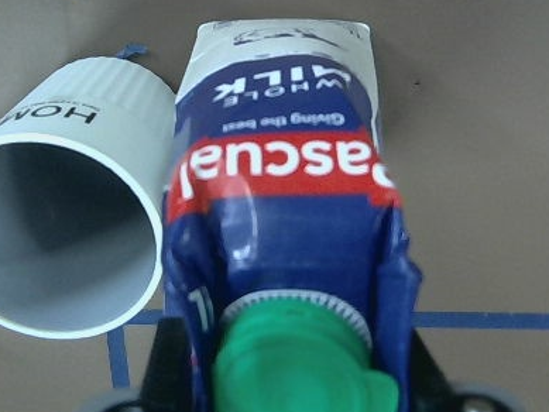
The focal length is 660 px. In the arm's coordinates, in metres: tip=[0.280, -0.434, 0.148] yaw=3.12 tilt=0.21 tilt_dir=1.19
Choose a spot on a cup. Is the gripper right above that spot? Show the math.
Cup: at (37, 223)
Where the gripper would land: (281, 353)
Error right in the image ≈ -0.104 m
Error up in the image ≈ -0.021 m (as if seen from straight overhead; perspective puts the point's pixel above the landing spot)
Image right, in the arm's axes = (cos(yaw), sin(yaw)) = (cos(3.12), sin(3.12)) = (-1.000, 0.022)
Image up, in the arm's axes = (-sin(yaw), cos(yaw)) = (-0.022, -1.000)
Move = error right · image right + error up · image up = -0.104 · (-1.000, 0.022) + (-0.021) · (-0.022, -1.000) = (0.104, 0.019) m
Target = tip + move = (0.280, -0.434) + (0.104, 0.019) = (0.384, -0.415) m
Length of the move = √(0.104² + 0.019²) = 0.106 m
Lined up (within 0.02 m)? 0.106 ≥ 0.02, so no
